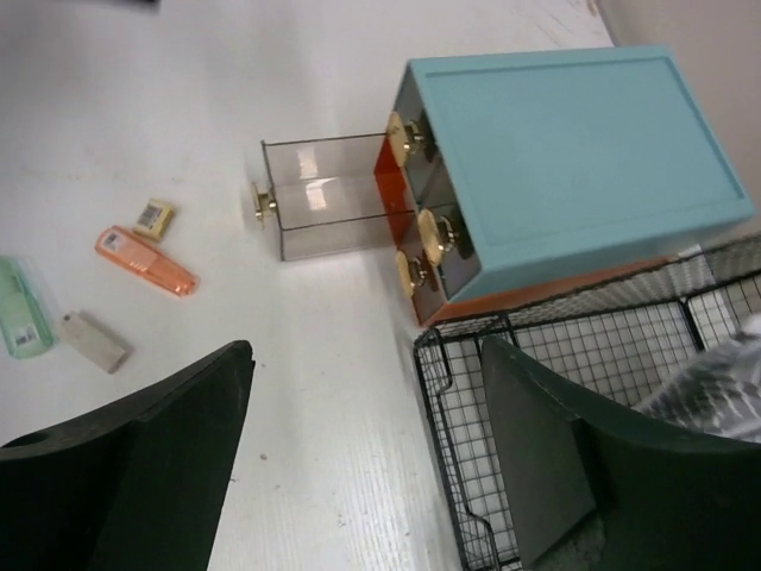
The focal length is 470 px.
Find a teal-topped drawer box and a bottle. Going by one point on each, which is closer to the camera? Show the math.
Teal-topped drawer box: pixel (553, 165), depth ≈ 32.0 cm
Bottle: pixel (117, 244), depth ≈ 37.5 cm
Depths: 32.0 < 37.5
Answer: teal-topped drawer box
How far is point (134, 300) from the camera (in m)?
0.38
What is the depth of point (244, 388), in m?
0.14
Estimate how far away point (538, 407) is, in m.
0.10
